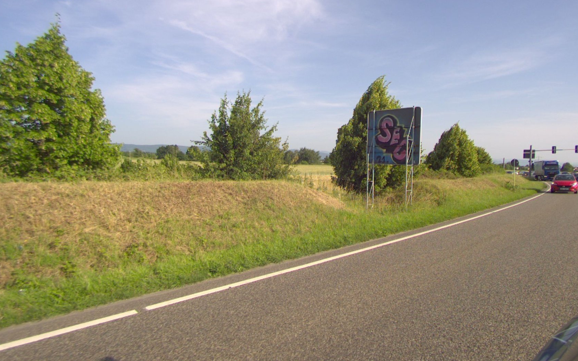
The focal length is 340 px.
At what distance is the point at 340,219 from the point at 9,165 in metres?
7.90

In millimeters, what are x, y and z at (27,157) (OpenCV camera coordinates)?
(-7111, -591, 9230)

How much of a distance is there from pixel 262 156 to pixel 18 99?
255 inches

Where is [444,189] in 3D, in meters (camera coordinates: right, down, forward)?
(8.10, 0.46, 17.78)

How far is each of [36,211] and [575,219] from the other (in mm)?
14536

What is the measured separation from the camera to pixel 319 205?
940 cm

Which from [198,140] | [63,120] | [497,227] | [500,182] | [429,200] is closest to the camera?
[63,120]

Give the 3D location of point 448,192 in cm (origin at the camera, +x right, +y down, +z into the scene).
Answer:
(772, 57, 1649)

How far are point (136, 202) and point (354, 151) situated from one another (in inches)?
570

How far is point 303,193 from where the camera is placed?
9.72 metres

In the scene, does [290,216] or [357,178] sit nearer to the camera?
[290,216]

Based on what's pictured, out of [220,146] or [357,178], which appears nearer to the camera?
[220,146]

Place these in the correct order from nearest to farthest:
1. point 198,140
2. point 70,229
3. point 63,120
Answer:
point 70,229
point 63,120
point 198,140

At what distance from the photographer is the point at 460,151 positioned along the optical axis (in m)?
29.5

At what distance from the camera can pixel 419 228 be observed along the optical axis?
931 centimetres

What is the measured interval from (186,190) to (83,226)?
2.36 metres

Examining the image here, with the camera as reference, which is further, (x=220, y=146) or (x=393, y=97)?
(x=393, y=97)

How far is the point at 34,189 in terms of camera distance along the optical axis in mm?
5986

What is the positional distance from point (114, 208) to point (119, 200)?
274 millimetres

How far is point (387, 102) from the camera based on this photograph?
18.1 meters

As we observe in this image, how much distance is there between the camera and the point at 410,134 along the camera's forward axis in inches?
555

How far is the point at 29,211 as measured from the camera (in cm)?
531

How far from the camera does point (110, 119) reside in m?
9.49
